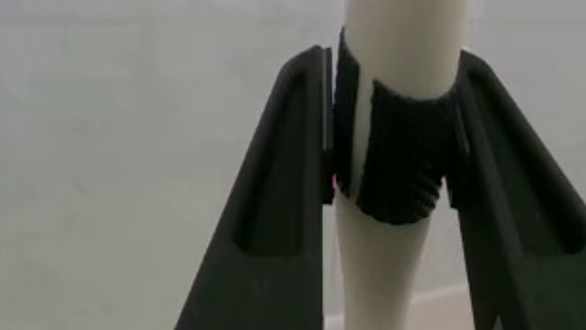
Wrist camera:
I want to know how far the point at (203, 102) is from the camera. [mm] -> 664 mm.
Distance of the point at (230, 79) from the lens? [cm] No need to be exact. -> 67 cm.
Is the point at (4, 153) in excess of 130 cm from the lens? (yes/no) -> No.
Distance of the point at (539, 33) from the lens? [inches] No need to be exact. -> 32 in.
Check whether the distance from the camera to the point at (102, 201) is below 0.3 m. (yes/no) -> No.
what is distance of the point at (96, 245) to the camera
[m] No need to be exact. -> 0.65 m.
